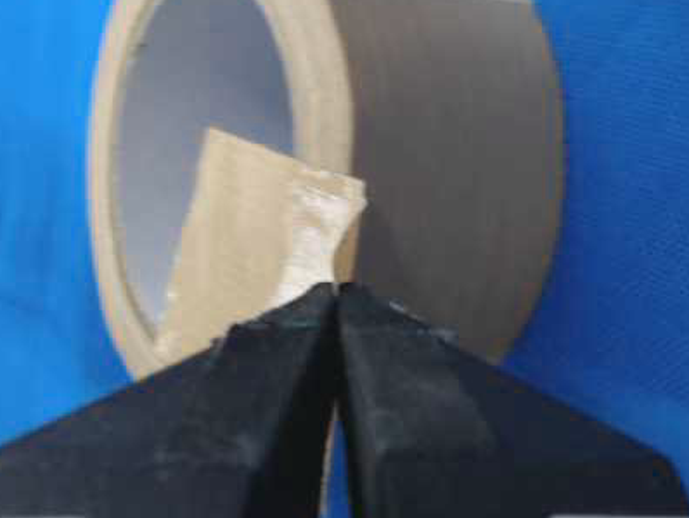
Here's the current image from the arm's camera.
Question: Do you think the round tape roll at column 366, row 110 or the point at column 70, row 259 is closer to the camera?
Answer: The round tape roll at column 366, row 110.

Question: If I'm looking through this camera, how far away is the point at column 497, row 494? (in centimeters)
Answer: Approx. 7.1 centimeters.

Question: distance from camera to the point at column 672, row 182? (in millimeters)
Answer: Approx. 177 millimeters.

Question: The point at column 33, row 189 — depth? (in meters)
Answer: Approx. 0.418 meters.

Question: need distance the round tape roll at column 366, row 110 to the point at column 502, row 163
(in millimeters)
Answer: Approx. 30 millimeters.

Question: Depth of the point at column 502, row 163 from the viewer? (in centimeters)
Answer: Approx. 18.6 centimeters.

